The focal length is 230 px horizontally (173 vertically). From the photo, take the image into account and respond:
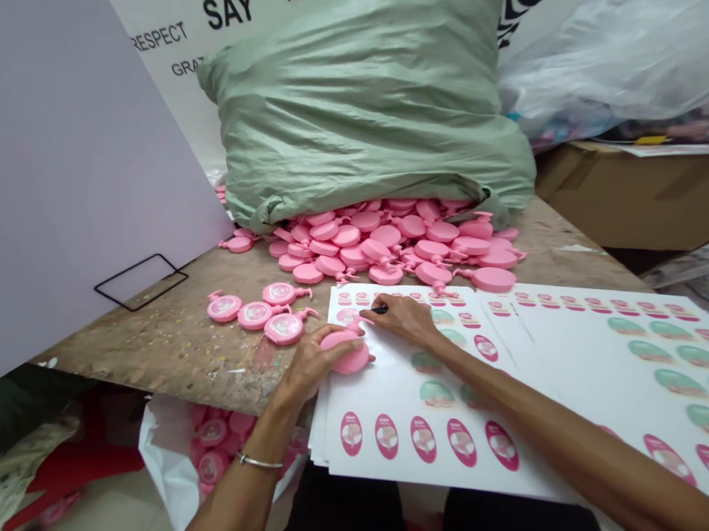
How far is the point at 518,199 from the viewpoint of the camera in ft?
1.868

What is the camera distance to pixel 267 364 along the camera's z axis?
0.345m

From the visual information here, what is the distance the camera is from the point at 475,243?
20.69 inches

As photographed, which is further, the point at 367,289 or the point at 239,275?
the point at 239,275

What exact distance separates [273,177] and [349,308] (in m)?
0.426

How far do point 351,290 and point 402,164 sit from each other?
0.371 m

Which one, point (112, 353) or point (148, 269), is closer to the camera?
point (112, 353)

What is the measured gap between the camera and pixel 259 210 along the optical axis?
0.471 metres

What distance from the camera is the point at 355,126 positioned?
0.483 m

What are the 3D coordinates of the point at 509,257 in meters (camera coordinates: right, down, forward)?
(0.311, -0.021, 0.540)

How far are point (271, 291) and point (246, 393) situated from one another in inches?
8.61

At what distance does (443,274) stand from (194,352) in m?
0.491

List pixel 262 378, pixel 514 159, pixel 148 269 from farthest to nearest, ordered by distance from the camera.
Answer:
pixel 514 159 → pixel 148 269 → pixel 262 378

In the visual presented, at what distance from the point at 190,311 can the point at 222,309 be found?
0.313ft

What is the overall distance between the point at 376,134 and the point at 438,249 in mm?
345

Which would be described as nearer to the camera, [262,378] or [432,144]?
[262,378]

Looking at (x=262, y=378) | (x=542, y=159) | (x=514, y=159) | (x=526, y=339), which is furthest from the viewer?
(x=542, y=159)

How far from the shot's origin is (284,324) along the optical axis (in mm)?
377

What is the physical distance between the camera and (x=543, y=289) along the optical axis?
49.0cm

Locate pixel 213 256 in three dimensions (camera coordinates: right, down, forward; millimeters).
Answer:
(-385, -33, 572)

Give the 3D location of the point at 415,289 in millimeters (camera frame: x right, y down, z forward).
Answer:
(115, 62, 483)

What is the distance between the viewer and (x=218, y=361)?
0.344 metres

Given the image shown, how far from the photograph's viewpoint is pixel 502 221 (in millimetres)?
570
